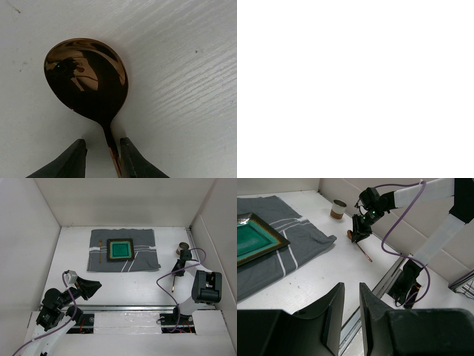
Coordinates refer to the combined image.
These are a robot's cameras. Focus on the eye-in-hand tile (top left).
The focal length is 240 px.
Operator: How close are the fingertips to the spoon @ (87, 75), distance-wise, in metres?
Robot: 0.044 metres.
